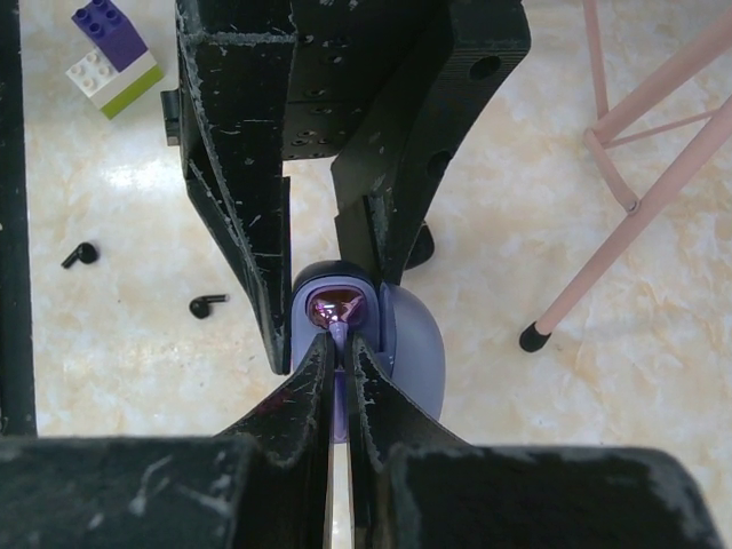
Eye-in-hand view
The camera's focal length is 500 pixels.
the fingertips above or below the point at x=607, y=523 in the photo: above
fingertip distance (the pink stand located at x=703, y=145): 24.3 centimeters
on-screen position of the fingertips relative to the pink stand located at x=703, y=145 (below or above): below
